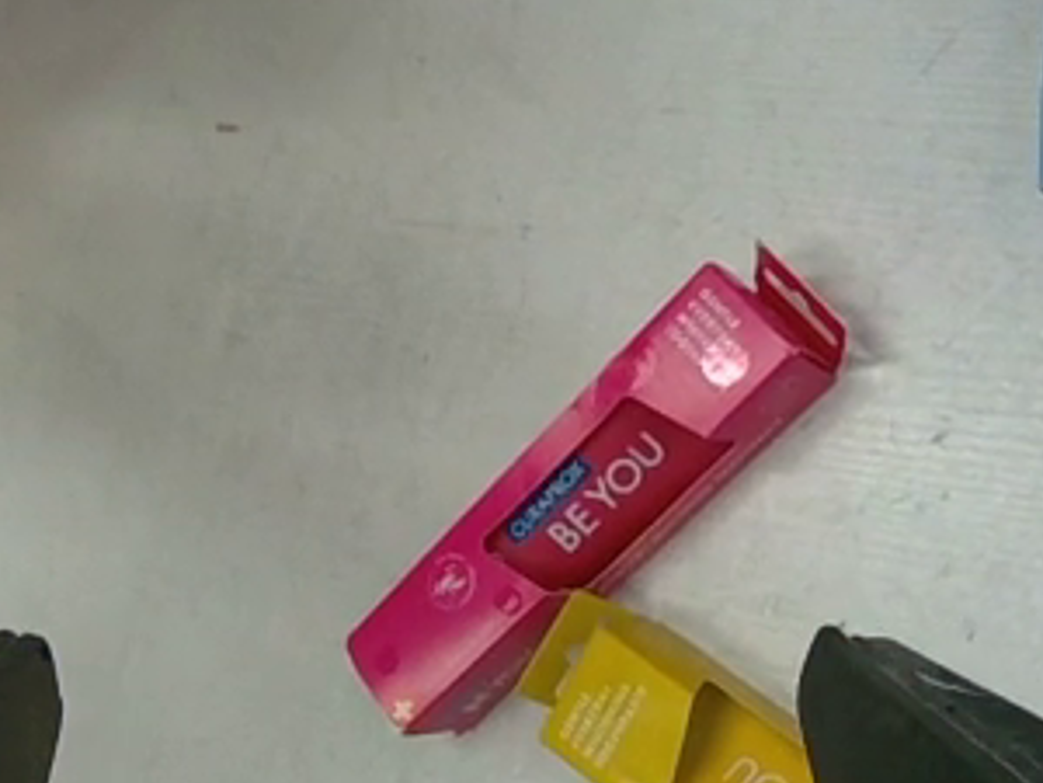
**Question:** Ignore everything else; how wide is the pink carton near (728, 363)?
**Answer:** About 5 cm

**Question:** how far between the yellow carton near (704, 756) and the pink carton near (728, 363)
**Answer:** About 10 cm

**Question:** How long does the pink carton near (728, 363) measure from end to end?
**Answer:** About 17 cm

